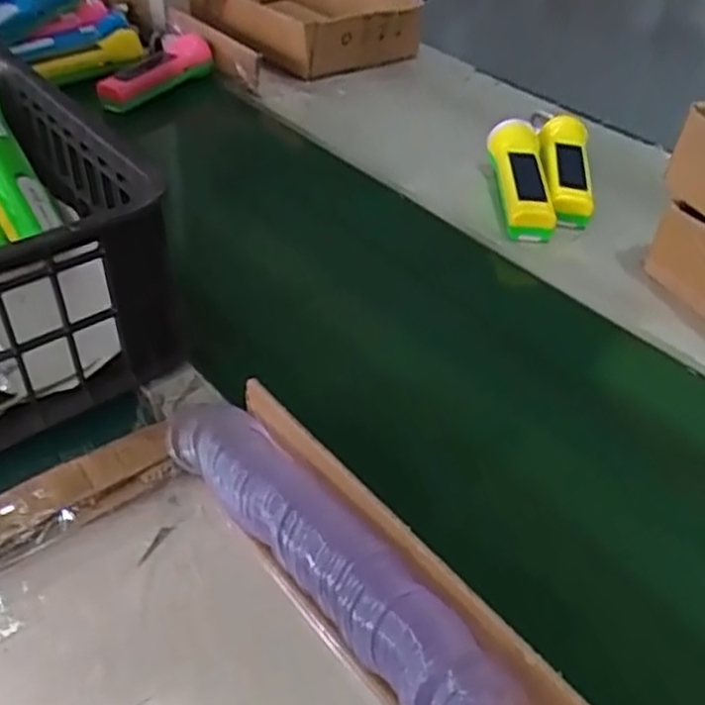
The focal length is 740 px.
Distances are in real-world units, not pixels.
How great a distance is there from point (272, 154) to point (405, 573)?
0.756m

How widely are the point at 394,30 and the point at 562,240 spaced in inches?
19.34

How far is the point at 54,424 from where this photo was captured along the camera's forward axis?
475 millimetres

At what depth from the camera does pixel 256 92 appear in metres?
0.966

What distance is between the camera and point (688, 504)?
59.2cm

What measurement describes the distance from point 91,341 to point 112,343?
1.7 cm

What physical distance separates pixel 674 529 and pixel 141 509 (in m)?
0.423

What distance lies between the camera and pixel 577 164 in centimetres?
77.3

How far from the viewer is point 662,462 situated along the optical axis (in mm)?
601

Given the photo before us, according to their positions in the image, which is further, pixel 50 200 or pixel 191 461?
pixel 50 200

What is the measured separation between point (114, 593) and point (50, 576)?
35mm

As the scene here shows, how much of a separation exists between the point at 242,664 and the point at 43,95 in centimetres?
41.7

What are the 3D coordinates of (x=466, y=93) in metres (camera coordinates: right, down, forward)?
(0.165, -0.373, 1.067)

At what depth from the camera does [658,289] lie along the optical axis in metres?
0.644

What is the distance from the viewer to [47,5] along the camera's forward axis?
3.377 ft

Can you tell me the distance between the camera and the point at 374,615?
1.144 feet

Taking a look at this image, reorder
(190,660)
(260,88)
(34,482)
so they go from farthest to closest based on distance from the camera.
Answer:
(260,88)
(34,482)
(190,660)

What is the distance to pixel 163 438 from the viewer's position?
1.474 feet

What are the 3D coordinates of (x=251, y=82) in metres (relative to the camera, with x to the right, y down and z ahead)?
(-0.131, -0.348, 0.955)

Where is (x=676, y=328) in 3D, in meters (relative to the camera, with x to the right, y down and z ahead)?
(0.263, -0.020, 0.601)

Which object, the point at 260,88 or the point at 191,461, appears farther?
the point at 260,88

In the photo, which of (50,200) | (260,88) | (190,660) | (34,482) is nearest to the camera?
(190,660)
